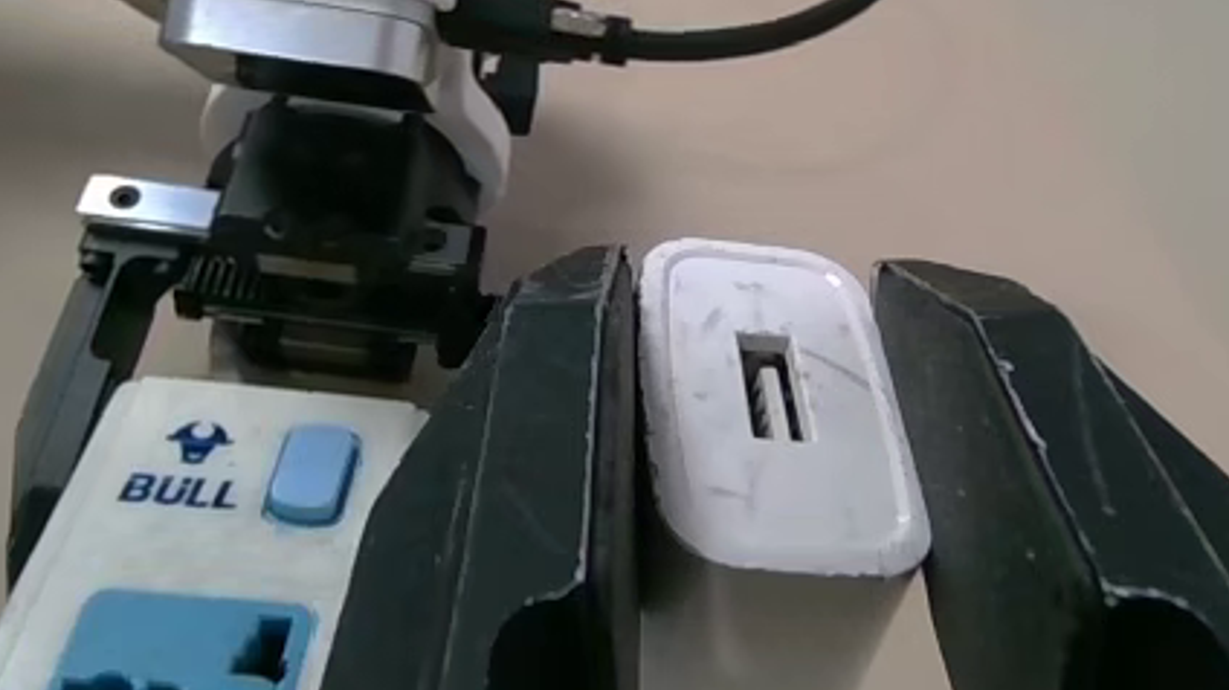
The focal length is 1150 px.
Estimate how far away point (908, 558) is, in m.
0.081
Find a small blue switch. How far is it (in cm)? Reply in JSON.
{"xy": [314, 474], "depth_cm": 19.7}
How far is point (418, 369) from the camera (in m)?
0.254
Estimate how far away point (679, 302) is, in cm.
9.8
